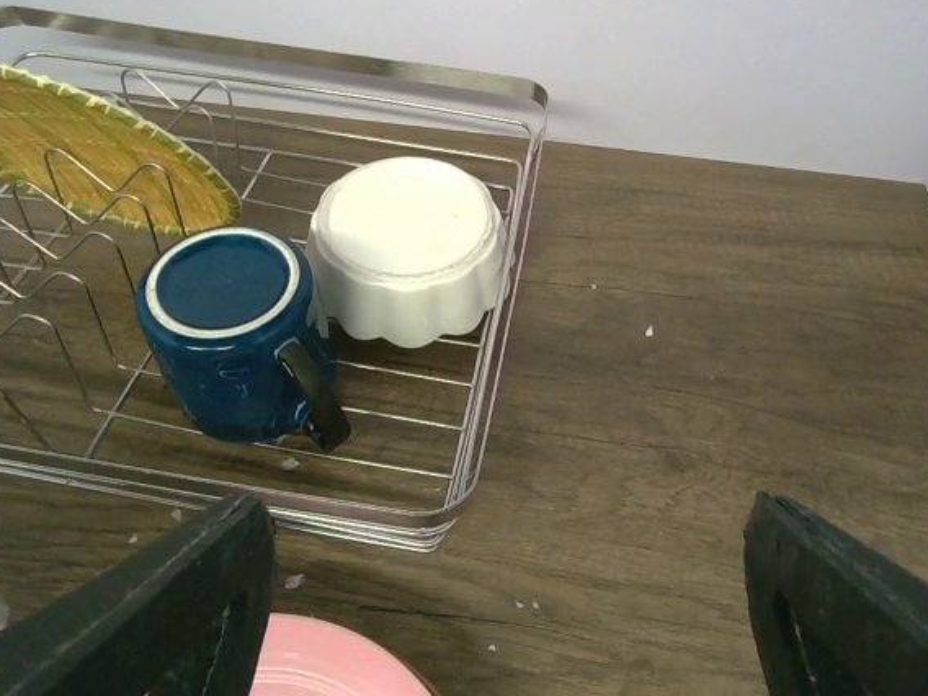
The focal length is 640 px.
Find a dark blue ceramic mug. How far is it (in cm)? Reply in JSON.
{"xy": [244, 356], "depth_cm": 29.1}
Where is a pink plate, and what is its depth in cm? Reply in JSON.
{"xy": [312, 655], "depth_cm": 27.2}
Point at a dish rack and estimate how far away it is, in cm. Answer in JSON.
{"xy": [80, 410], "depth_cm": 38.0}
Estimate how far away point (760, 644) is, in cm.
8.9
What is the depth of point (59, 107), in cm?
33.2
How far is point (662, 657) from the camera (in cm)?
31.9
